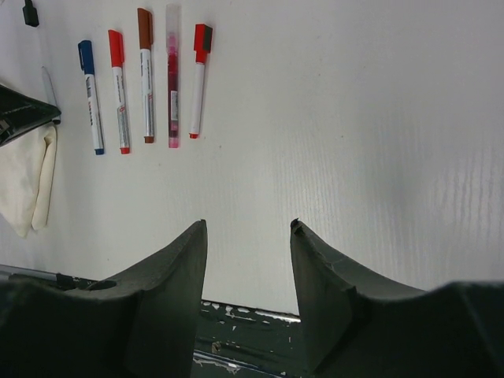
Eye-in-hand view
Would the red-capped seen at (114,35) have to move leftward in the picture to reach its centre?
no

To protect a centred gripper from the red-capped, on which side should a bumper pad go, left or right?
left

